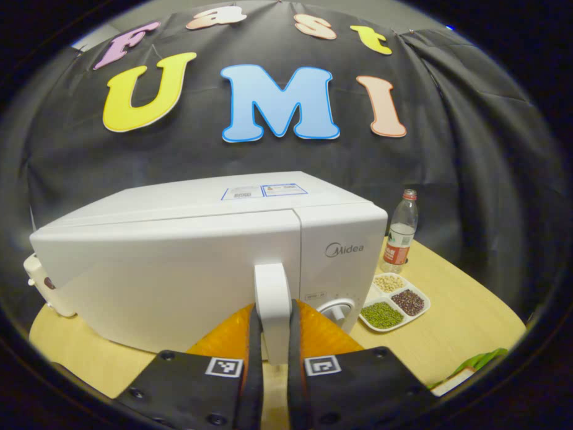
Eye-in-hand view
The photo places the spot at (109,233) at a depth of 11 cm.
Between the spot at (153,272) and the spot at (422,212), the nearer to the camera turns out to be the spot at (153,272).
The distance from the camera to the spot at (274,253) is 14 cm.
The range from the camera to the spot at (344,152) is 56 cm.
Comparing the spot at (202,93) and the spot at (384,157), the smaller distance from the camera belongs to the spot at (202,93).
